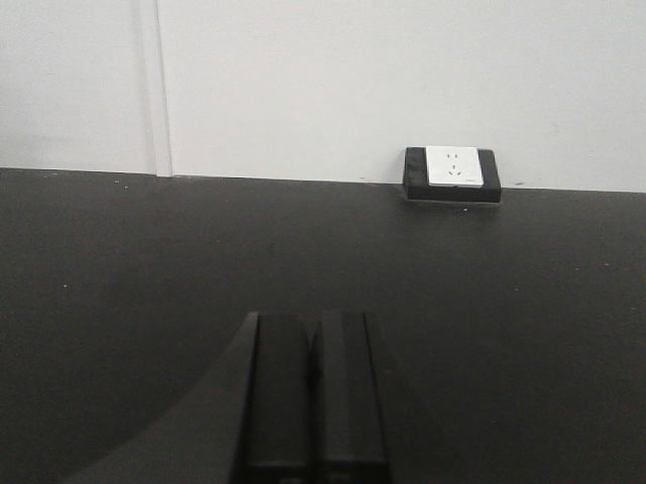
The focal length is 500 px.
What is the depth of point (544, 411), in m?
0.360
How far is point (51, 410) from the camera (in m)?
0.345
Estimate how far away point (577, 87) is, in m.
0.801
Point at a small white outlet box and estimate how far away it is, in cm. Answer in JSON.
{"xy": [451, 165], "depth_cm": 81.0}
